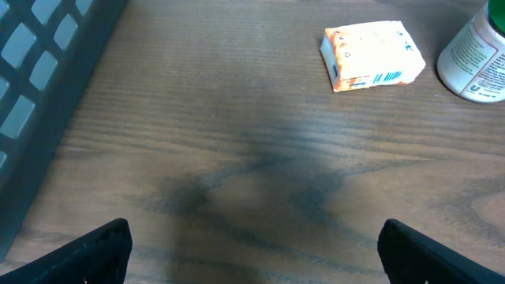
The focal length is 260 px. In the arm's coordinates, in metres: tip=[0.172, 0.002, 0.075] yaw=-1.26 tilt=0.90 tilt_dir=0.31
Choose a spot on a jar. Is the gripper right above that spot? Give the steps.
Jar: at (470, 64)
Where the gripper would land: (251, 246)
Error right in the image ≈ 0.175 m
Error up in the image ≈ 0.135 m
Image right, in the arm's axes = (cos(yaw), sin(yaw)) = (cos(-1.26), sin(-1.26)) = (0.306, -0.952)
Image up, in the arm's axes = (-sin(yaw), cos(yaw)) = (0.952, 0.306)
Move = error right · image right + error up · image up = 0.175 · (0.306, -0.952) + 0.135 · (0.952, 0.306) = (0.182, -0.125) m
New position = tip + move = (0.172, 0.002) + (0.182, -0.125) = (0.354, -0.123) m
Length of the move = √(0.182² + (-0.125)²) = 0.221 m
Lined up (within 0.02 m)? 0.221 ≥ 0.02, so no
